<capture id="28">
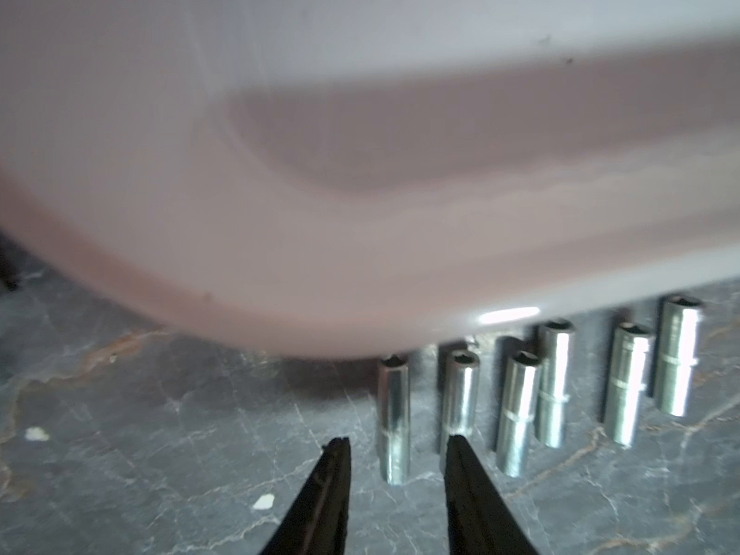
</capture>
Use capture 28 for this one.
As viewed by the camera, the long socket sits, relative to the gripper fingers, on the right.
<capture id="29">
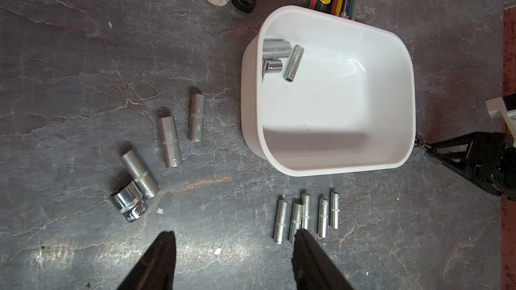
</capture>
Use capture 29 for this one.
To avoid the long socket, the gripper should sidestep right.
